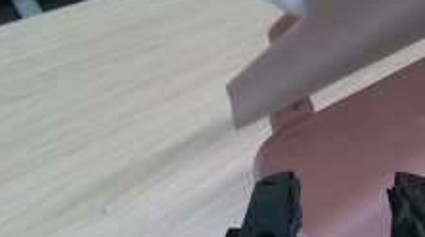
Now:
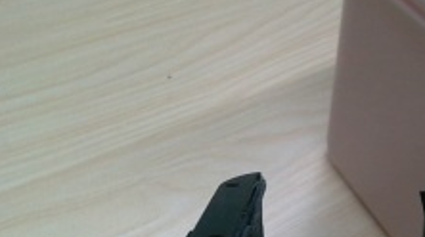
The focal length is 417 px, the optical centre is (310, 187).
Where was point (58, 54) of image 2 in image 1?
out of view
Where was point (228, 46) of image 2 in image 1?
[163, 167]
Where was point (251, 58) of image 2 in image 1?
[187, 179]
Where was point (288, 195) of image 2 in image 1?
out of view
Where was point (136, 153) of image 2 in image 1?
out of view
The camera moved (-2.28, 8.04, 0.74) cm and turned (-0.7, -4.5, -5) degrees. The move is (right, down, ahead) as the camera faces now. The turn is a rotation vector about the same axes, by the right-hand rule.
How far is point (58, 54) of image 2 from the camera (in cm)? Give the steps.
Match in image 1: out of view, so can't triangulate
Depth by eye ≈ 30.3 cm
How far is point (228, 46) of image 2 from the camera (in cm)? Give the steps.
Match in image 1: (163, 167)
Lens distortion: small
Corrected for the turn = (163, 167) rotated by (0.7, 4.5, 5) degrees = (201, 151)
Disparity in y = 151 - 46 = 105 px
Pixels from centre = 151 - 187 = -36 px
Depth = (focal length × move down - pixels from centre × move ahead) / disparity = (417 × 8.04 - (-36) × 0.74) / 105 = (3352.68 - (-26.64)) / 105 = 3379.32 / 105 = 32.2 cm
